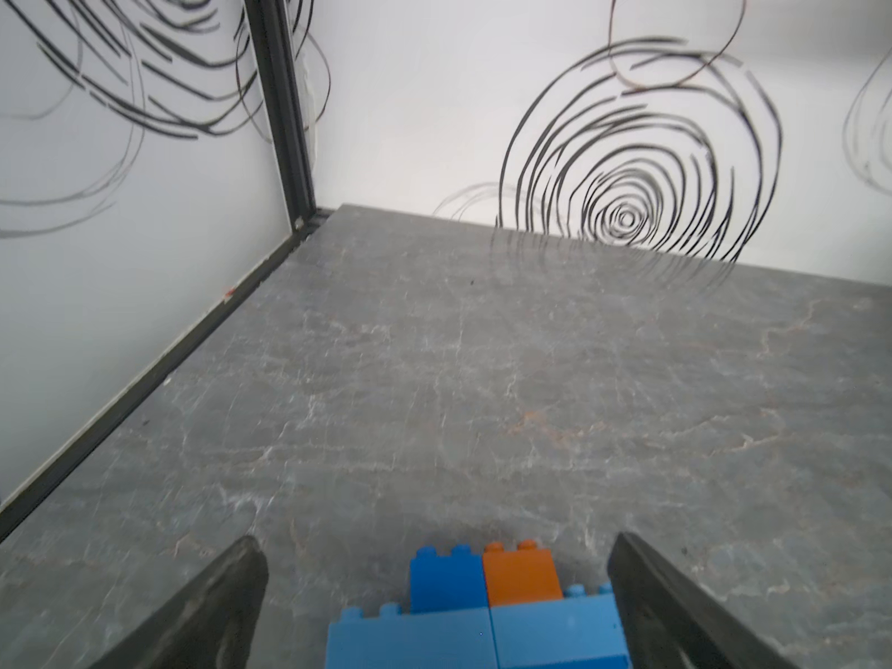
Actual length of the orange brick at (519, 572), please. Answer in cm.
~3.1 cm.
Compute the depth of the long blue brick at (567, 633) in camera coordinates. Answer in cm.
~14.7 cm.
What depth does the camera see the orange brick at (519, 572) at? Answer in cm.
~16.2 cm.
